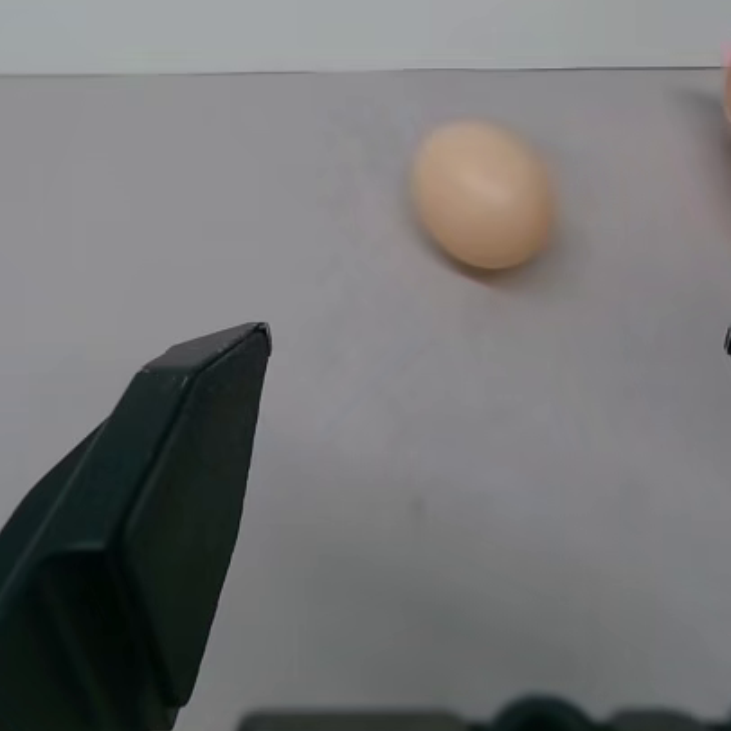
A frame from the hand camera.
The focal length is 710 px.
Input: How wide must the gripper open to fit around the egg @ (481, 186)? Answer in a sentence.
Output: Side to side, the width of the egg @ (481, 186) is about 4.3 centimeters.
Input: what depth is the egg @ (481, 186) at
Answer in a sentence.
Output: The camera is separated from the egg @ (481, 186) by 20.6 centimeters.
